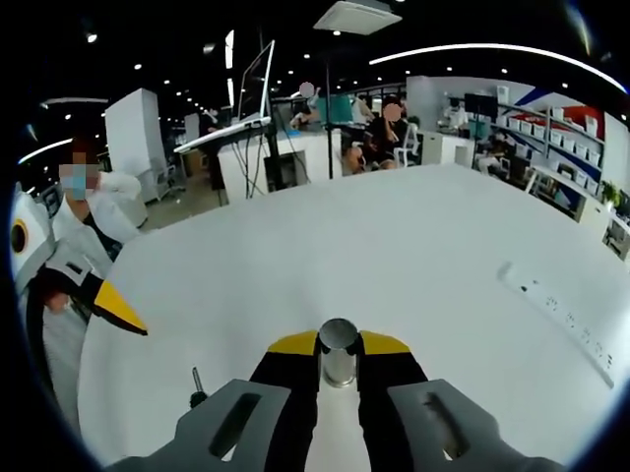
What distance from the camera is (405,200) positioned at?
0.397 metres

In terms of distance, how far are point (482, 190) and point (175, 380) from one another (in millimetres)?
723

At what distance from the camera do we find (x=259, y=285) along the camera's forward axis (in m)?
0.216

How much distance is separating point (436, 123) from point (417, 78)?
141.7cm

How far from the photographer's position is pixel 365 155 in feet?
6.649

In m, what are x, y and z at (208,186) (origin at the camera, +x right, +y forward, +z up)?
(-2.244, 3.330, 0.998)

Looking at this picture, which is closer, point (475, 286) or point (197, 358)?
point (197, 358)

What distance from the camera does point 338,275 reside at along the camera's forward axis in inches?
8.90

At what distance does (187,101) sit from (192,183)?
72.30 inches

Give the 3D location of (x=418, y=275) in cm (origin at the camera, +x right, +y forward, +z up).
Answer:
(10.0, 21.6, -4.0)

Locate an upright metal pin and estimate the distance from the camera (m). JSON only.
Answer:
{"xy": [339, 356], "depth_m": 0.097}

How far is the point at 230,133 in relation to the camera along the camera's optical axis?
1.414 ft

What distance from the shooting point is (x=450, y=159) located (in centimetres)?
266.6

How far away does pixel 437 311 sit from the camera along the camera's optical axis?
173 millimetres

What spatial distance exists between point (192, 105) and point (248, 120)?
14.251 ft

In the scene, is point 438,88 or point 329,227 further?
point 438,88

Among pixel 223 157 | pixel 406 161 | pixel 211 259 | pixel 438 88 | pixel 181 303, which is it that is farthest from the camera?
pixel 438 88

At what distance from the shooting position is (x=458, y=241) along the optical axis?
0.267m
